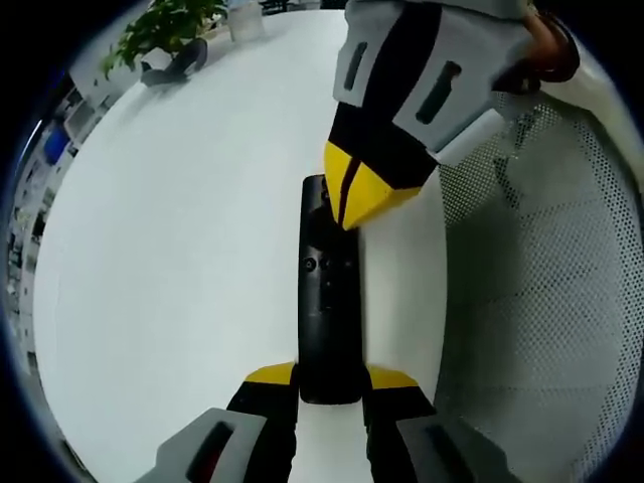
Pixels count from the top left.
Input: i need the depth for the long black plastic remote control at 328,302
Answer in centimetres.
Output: 12.7 centimetres.
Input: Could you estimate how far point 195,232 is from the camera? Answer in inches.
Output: Looks like 5.9 inches.
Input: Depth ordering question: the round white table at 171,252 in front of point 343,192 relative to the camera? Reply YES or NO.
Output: NO.
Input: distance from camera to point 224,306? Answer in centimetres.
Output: 13.5 centimetres.
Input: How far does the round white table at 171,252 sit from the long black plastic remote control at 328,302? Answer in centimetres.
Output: Around 14.1 centimetres.
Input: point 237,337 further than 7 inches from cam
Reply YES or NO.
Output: NO.
